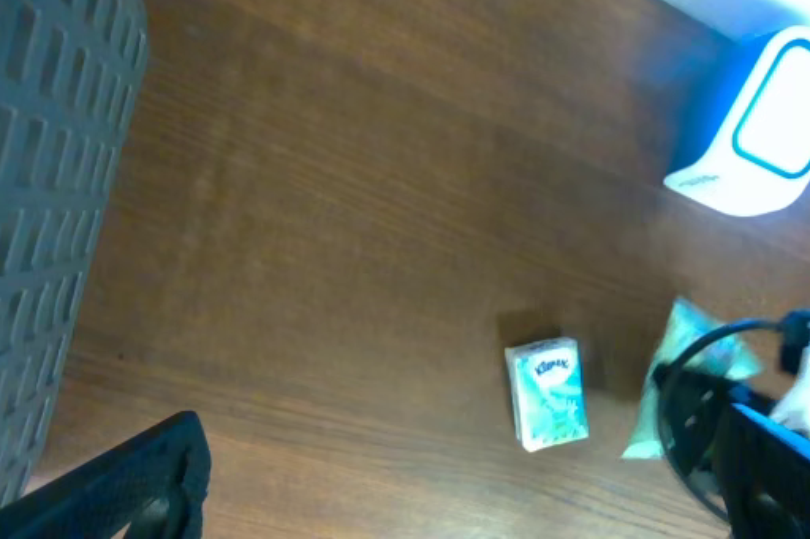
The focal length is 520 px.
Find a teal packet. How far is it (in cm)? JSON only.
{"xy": [543, 362], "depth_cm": 38.0}
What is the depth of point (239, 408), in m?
0.360
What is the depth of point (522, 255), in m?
0.405
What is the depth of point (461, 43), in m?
0.385
